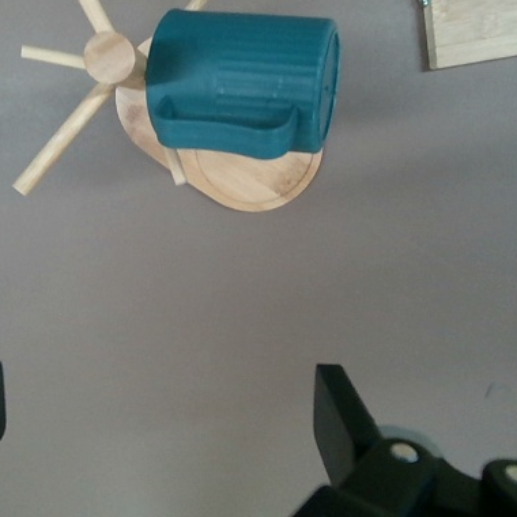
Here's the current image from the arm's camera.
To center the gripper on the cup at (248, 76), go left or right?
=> Right.
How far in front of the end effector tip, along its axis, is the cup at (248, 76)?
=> About 0.126m.
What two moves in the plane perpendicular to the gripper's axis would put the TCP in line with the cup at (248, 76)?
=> Right: 0.040m and up: 0.115m.
